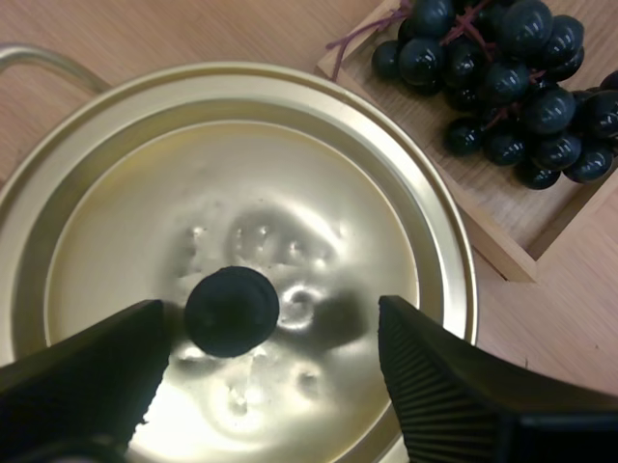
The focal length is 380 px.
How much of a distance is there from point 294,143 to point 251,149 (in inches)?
0.62

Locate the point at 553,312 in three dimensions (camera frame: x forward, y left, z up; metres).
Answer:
(0.219, -0.140, -0.048)

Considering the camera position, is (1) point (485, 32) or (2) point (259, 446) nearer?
(2) point (259, 446)

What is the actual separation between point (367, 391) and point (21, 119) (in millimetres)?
216

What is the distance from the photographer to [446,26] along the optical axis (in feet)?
0.564

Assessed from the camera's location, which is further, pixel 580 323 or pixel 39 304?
pixel 580 323

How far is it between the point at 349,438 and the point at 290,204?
86mm

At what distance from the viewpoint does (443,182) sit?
0.137 m

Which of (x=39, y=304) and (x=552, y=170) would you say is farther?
(x=552, y=170)

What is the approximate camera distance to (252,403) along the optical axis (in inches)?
4.99

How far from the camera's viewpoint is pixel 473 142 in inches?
7.64

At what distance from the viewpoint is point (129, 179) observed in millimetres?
129

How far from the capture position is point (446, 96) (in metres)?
0.205

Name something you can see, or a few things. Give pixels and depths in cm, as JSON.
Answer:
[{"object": "black knob", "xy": [233, 311], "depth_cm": 10.5}]

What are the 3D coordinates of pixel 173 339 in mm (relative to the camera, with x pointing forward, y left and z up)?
(124, 47, -36)

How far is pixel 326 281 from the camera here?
0.131 meters

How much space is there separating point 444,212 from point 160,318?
10.4cm

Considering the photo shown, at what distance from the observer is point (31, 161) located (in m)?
0.120
